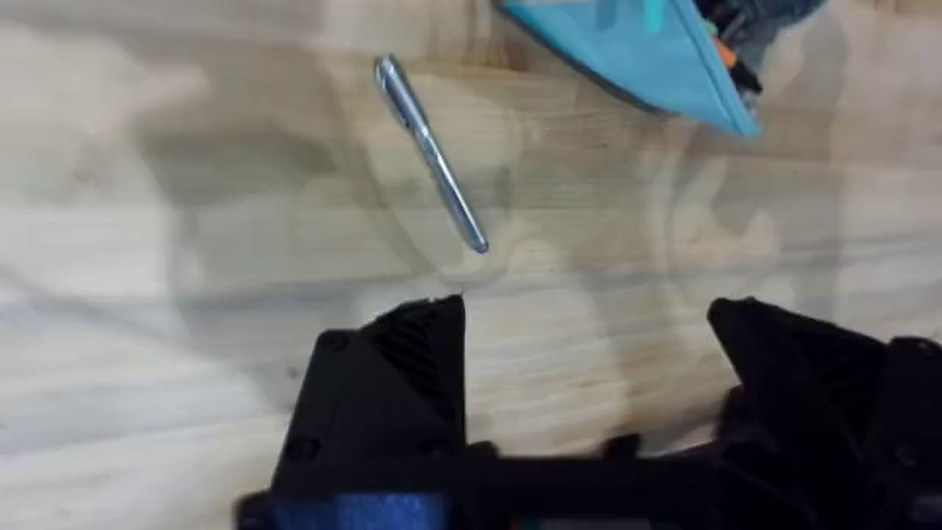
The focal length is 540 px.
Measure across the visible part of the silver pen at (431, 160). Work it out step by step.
Actual size: about 13.8 cm
Edge pixels: (380, 56), (476, 250)
Size in the image = sqrt((476 - 380)^2 + (250 - 56)^2) = 216 px
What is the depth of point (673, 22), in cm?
27.9
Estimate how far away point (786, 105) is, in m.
0.475
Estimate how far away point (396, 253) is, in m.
0.350
